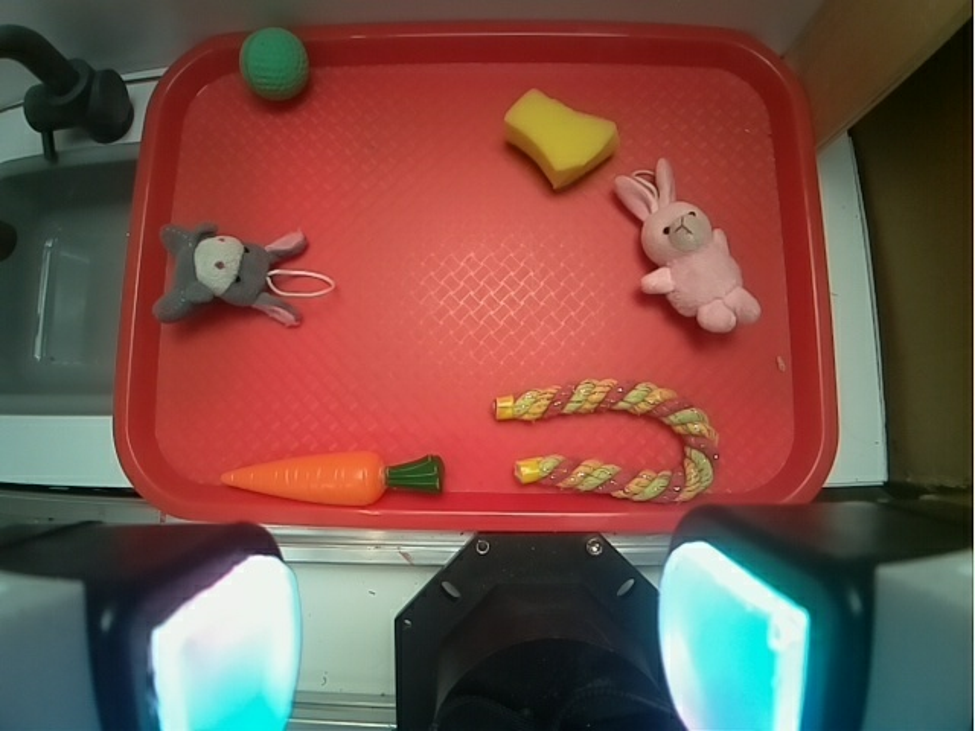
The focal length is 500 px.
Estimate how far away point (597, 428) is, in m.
0.30
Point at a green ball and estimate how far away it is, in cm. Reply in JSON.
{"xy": [276, 64], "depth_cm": 30.4}
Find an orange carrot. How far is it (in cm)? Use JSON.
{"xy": [323, 477], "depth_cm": 28.5}
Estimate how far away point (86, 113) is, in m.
0.31
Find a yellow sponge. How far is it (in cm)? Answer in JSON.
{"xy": [559, 137], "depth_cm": 29.6}
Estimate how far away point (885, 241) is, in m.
0.30
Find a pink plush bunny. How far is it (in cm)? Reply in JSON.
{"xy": [689, 253], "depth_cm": 28.5}
